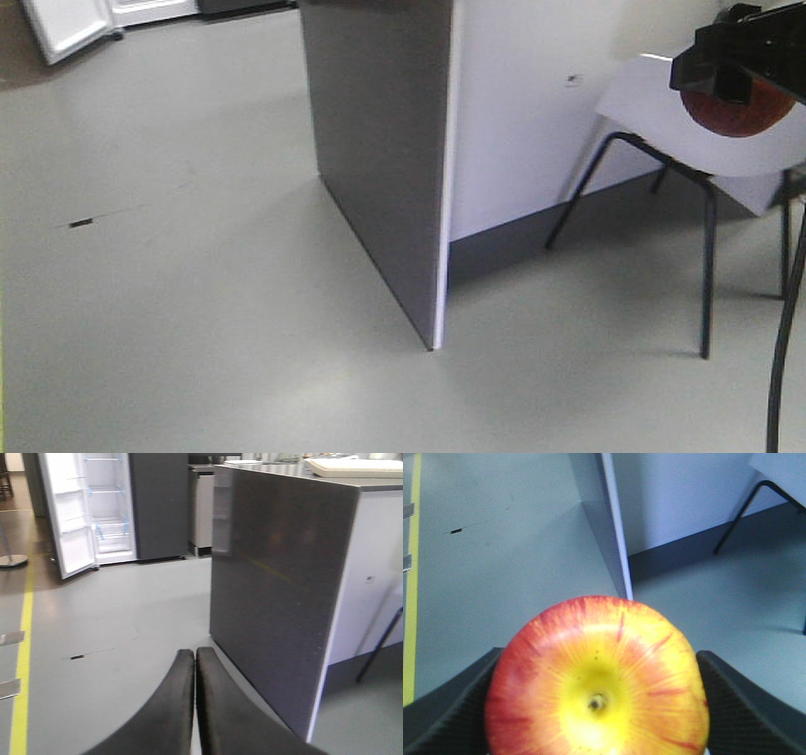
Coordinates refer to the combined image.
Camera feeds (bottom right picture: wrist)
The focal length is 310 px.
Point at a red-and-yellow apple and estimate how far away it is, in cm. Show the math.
Position in the image: (599, 686)
Edge pixels: (493, 675), (700, 675)
Apparent size = 700 − 493 = 207 px
Physical size ≈ 6.9 cm
Depth = focal length × physical size / apparent size = 310 × 6.9 / 207 = 10.3 cm
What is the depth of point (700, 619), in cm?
130.1
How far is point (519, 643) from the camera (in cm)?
10.4
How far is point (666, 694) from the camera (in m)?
0.098
